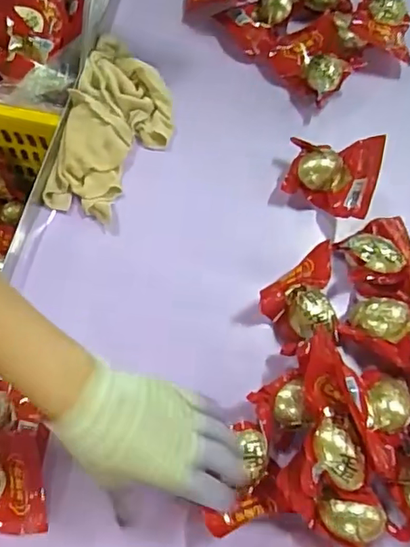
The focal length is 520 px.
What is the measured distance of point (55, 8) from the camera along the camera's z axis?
2.247 ft

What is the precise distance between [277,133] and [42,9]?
0.369 metres

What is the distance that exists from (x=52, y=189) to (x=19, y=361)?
27.8cm

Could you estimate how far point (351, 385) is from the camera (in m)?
0.515

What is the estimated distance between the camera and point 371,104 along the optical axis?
0.950 m

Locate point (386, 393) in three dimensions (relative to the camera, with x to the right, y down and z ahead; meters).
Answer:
(0.168, 0.112, 0.528)

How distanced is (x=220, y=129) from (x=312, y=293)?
12.27 inches

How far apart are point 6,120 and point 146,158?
22.7 centimetres

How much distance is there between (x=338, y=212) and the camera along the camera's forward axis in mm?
609

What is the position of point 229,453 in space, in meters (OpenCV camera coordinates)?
(0.017, 0.140, 0.426)

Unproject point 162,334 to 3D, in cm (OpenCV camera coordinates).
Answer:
(-5.3, 7.2, 62.5)

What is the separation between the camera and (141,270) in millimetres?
613

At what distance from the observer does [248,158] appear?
740mm

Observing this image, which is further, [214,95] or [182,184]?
[182,184]

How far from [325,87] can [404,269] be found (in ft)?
0.776

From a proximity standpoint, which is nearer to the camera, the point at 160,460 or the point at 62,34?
the point at 160,460

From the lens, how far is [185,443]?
40.0 centimetres

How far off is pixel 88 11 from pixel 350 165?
14.94 inches

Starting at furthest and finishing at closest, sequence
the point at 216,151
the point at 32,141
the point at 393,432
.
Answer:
the point at 216,151 > the point at 32,141 > the point at 393,432

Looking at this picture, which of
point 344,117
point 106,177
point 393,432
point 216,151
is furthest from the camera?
point 344,117

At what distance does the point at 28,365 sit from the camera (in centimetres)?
35.7

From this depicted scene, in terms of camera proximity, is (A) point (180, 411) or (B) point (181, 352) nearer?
(A) point (180, 411)

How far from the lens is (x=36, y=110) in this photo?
2.092ft
